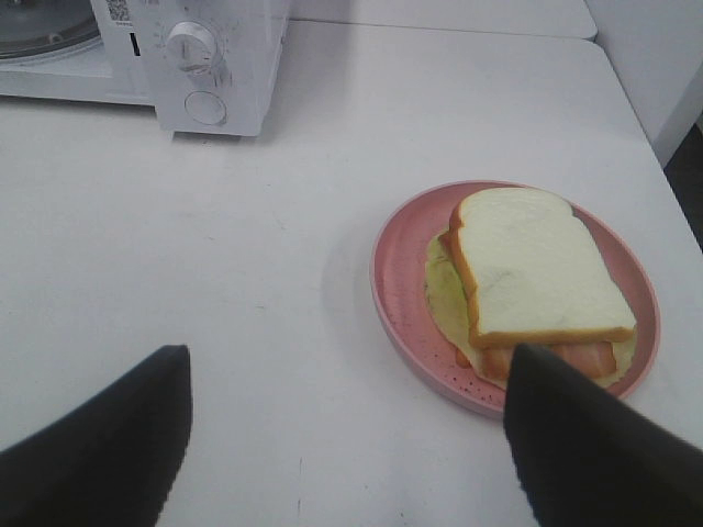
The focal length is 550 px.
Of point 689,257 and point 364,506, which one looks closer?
point 364,506

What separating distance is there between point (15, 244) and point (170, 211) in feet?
0.394

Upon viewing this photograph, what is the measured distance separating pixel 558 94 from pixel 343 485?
47.3 cm

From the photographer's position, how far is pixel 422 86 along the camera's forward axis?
0.605m

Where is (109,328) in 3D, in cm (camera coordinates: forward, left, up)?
(39.9, 17.4, -6.1)

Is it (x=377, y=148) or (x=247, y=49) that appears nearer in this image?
(x=247, y=49)

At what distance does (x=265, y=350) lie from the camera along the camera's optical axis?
39.4 cm

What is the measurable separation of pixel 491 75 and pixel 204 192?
13.82 inches

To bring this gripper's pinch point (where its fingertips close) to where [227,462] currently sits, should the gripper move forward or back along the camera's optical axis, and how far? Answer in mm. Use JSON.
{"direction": "forward", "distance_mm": 224}

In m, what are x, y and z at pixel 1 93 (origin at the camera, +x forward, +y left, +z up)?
(0.524, 0.331, 0.142)

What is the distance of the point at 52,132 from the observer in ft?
1.733

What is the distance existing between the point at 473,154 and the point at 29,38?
43.1cm

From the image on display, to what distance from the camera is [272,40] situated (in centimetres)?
54.5

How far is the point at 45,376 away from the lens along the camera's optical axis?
375mm

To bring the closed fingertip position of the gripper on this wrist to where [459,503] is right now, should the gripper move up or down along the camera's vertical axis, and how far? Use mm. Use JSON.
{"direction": "down", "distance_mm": 127}

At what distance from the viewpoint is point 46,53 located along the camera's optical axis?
1.695 ft

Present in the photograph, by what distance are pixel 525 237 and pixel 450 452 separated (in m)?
0.162

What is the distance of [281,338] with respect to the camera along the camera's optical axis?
0.401 m

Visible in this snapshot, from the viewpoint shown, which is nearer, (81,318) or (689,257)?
(81,318)

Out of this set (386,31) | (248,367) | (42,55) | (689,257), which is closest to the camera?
(248,367)

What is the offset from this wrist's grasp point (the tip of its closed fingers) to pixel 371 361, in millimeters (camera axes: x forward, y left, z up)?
(272, -14, -53)

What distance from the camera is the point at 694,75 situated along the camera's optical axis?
497 mm

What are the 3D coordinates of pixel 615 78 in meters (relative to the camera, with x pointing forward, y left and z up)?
(0.634, -0.302, 0.189)

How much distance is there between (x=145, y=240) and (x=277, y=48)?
0.820 feet

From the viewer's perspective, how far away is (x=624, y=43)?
24.66 inches

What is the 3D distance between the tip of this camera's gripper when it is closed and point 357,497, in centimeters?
24.8

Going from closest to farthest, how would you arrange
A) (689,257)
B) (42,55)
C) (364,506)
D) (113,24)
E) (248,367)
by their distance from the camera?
(364,506) < (248,367) < (113,24) < (689,257) < (42,55)
